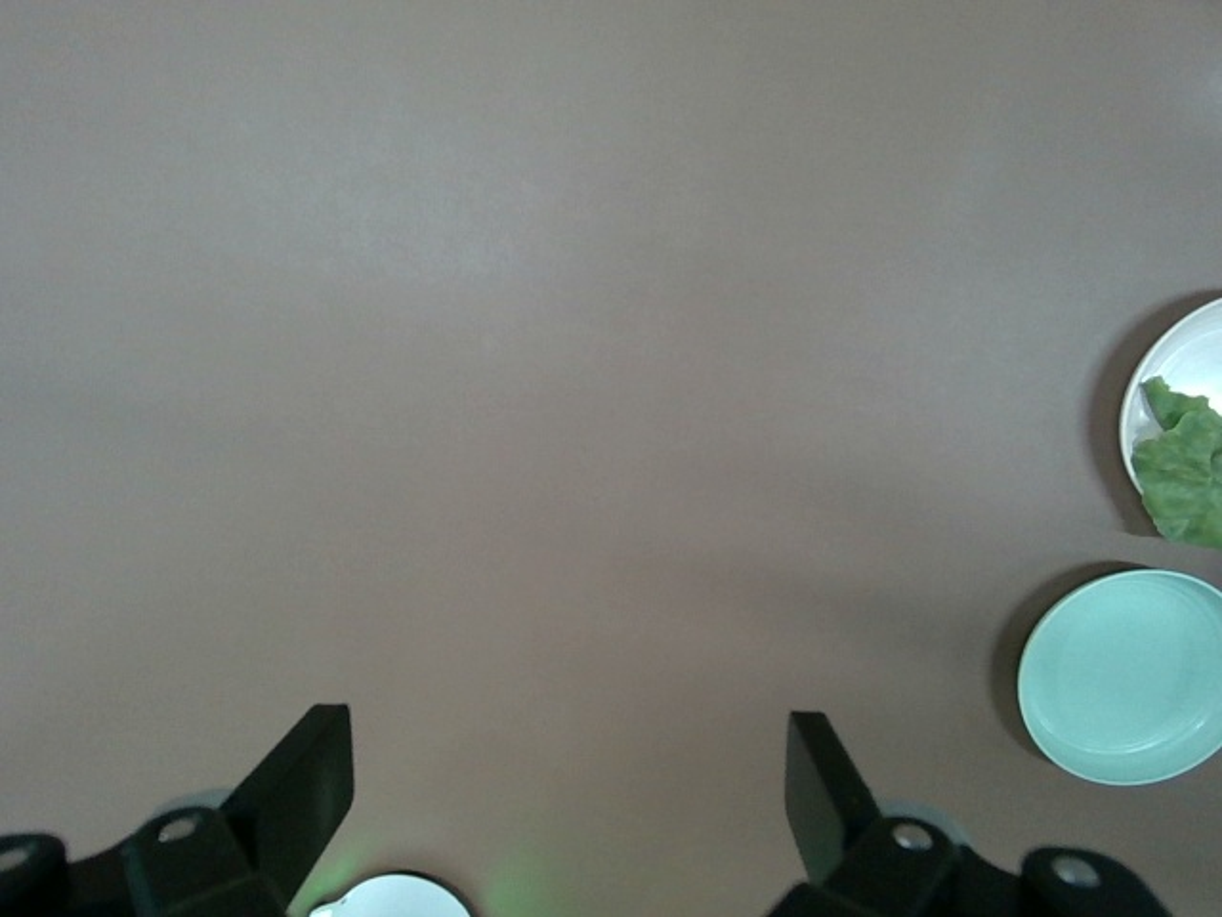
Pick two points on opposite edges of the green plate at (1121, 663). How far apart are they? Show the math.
True size ≈ 18.9 cm
Edge pixels: (1119, 574), (1119, 784)
Size in the image = 784 − 574 = 210 px
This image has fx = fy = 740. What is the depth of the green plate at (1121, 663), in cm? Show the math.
Distance = focal length × true size / size in the image = 740 × 18.9 / 210 = 66.6 cm
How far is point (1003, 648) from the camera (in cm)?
64.2
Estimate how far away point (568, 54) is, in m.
0.57
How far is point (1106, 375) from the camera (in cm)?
60.2
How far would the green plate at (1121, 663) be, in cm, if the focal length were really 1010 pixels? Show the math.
Distance = focal length × true size / size in the image = 1010 × 18.9 / 210 = 90.9 cm
